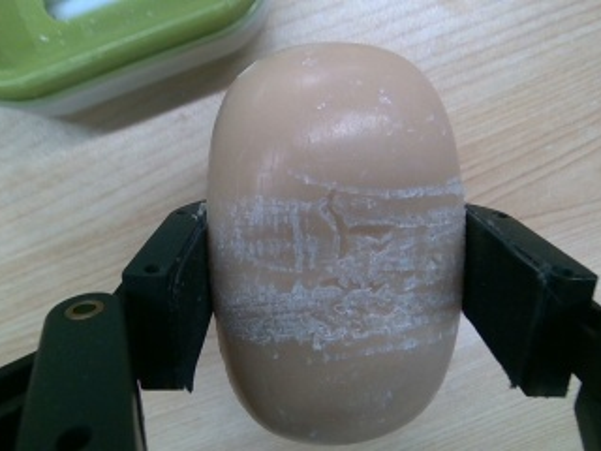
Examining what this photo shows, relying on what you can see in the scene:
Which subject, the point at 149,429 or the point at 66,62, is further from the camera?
the point at 149,429

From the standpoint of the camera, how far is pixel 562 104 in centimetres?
15.3

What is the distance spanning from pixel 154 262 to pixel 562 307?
0.223ft

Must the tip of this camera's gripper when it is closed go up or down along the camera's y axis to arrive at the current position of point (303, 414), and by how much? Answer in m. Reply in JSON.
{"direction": "down", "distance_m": 0.034}

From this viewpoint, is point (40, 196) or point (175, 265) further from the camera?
point (40, 196)

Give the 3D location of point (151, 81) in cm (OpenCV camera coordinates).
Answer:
(-5.0, -4.8, 13.6)

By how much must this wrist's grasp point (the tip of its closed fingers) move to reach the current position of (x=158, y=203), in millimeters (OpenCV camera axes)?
(-58, -10, 31)

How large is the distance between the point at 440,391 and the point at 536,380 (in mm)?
100

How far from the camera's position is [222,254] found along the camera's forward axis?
0.076 meters

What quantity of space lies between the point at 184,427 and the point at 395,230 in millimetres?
127

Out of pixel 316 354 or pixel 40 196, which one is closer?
pixel 316 354

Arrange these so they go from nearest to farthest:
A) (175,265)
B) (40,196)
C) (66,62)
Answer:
(175,265), (66,62), (40,196)

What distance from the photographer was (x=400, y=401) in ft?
0.254

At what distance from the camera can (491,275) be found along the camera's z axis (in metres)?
0.079

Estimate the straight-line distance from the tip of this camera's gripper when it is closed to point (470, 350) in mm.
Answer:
90

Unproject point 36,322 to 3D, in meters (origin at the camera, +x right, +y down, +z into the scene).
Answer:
(-0.094, 0.035, 0.143)

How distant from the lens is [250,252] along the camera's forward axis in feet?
0.238

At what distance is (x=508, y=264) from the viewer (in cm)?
7.4

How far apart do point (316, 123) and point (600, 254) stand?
15.1 centimetres

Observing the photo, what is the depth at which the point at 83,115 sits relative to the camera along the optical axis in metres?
0.137

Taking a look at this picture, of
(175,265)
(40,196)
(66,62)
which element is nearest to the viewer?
(175,265)

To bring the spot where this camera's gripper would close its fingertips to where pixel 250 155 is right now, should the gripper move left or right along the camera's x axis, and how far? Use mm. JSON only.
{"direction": "left", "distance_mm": 17}

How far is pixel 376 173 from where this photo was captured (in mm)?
70

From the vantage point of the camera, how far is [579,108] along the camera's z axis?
0.154 meters

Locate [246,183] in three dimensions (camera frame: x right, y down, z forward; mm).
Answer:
(-9, -7, 71)

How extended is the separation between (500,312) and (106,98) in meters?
0.131

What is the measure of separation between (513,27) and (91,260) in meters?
0.173
